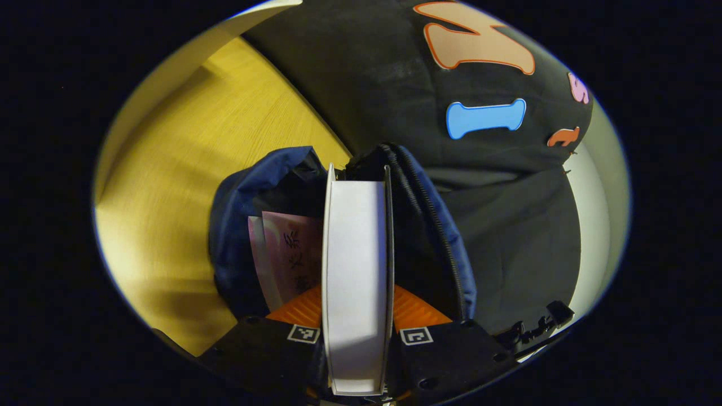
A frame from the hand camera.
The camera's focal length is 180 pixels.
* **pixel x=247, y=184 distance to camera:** 0.15 m
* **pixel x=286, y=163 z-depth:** 0.19 m
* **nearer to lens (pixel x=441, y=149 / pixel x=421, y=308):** Pixel x=421, y=308
